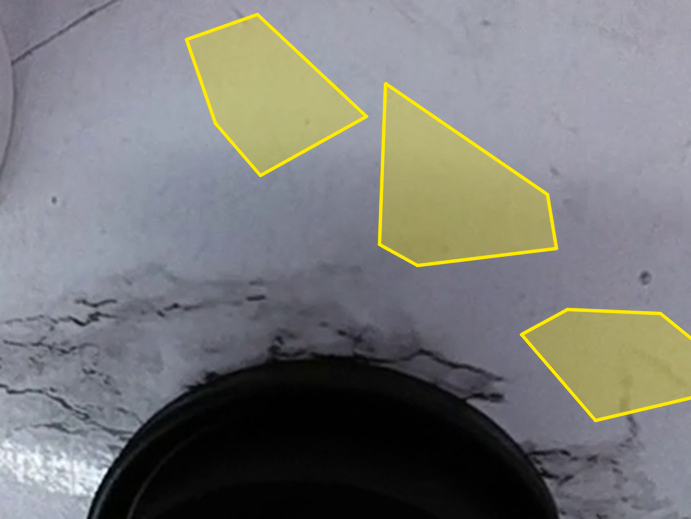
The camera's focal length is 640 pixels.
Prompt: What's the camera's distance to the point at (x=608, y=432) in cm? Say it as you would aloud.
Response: ten centimetres

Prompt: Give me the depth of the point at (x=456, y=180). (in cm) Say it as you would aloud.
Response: ten centimetres

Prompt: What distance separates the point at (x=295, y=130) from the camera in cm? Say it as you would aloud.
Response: ten centimetres

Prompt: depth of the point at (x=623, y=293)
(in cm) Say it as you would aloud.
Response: ten centimetres

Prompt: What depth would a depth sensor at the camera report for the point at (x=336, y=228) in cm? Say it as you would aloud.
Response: ten centimetres

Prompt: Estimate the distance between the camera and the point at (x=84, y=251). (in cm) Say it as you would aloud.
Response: ten centimetres

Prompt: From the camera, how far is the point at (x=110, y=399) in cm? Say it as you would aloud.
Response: eleven centimetres

